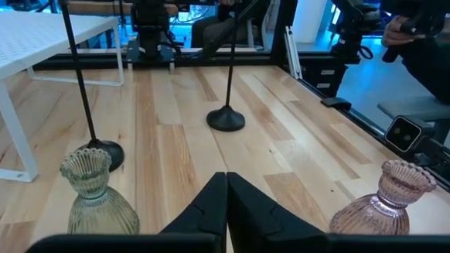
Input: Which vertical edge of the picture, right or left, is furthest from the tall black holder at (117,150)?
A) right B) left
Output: A
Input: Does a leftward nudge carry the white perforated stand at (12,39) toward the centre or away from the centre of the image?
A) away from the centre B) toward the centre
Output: A
